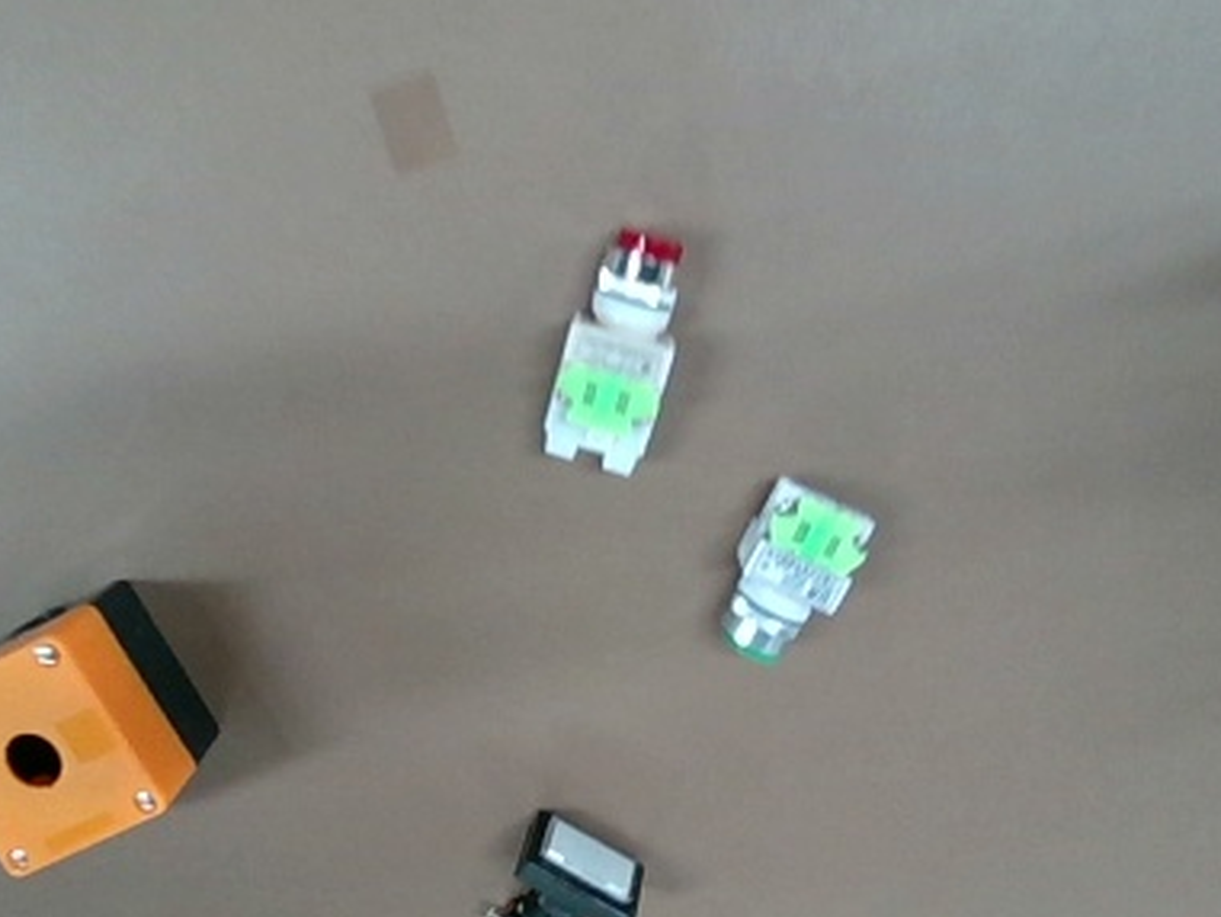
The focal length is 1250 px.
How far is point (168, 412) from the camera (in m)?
0.469
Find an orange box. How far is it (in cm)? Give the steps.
Position in the image: (72, 735)
Endpoints: (10, 643), (126, 827)
Span in pixels = √((126 − 10)² + (827 − 643)²) = 218 px
Physical span ≈ 7.9 cm
Distance from the camera = focal length × physical span / span in pixels = 1250 × 7.9 / 218 = 45.3 cm
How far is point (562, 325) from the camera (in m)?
0.450
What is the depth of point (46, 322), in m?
0.461
